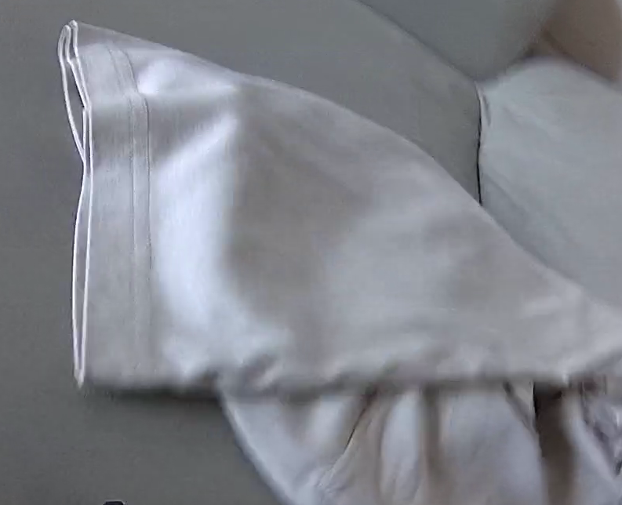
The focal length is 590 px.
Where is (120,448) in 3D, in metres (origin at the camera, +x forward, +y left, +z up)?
(0.153, 0.055, -0.055)

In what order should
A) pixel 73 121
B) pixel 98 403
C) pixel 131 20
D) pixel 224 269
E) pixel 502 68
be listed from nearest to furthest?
pixel 98 403
pixel 224 269
pixel 73 121
pixel 131 20
pixel 502 68

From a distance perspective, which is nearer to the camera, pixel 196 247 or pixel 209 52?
pixel 196 247

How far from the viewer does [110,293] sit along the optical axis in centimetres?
17.5

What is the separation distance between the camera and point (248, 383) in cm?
17.6

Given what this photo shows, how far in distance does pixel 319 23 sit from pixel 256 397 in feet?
1.140

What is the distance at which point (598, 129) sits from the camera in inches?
20.77

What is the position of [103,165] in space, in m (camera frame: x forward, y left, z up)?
(0.196, 0.072, 0.033)

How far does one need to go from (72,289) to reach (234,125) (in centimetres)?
8.8

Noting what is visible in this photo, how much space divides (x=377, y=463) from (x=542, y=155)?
1.286 feet

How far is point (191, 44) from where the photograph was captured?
320 mm

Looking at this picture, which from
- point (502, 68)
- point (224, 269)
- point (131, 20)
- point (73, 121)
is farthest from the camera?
point (502, 68)

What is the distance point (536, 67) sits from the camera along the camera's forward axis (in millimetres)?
592

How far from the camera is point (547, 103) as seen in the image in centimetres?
54.4

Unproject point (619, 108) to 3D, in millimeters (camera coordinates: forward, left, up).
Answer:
(582, -346, 178)

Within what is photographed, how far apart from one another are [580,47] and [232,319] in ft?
2.561

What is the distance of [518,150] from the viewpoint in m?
0.496

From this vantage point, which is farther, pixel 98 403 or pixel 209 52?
pixel 209 52

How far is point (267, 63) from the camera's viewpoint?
0.353 m

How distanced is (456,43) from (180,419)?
0.542 meters

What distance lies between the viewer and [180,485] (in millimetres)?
156

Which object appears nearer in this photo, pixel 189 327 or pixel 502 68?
pixel 189 327

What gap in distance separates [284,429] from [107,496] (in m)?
0.059
